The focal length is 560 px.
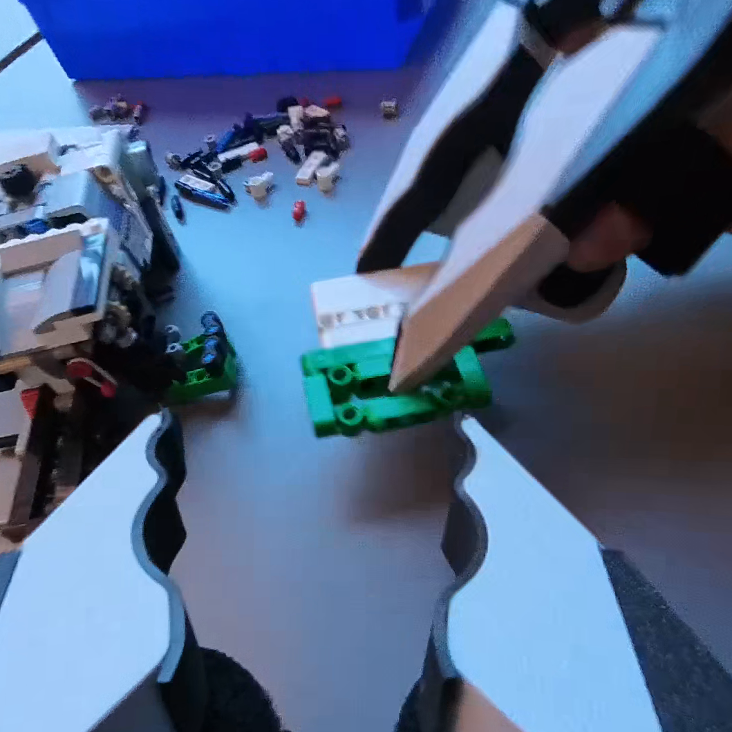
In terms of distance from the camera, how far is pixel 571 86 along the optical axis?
0.157 metres

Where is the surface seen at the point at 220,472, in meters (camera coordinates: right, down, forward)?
(-0.056, 0.042, 0.203)

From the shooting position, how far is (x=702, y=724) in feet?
0.203

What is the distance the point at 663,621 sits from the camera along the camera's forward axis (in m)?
0.077

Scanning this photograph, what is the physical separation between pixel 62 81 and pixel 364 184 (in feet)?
1.020

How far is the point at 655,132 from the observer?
0.139 meters

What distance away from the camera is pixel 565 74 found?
0.161 m

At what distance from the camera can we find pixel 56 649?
64 millimetres

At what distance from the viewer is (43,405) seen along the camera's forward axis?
20.8cm

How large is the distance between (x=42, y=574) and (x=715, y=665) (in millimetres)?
96

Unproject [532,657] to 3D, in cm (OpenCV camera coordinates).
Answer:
(2.2, 3.9, 6.9)

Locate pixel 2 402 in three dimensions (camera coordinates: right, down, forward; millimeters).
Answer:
(-167, 18, 241)

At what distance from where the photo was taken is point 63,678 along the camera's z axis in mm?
60

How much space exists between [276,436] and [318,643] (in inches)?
3.23

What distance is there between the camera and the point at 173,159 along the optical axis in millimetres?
353
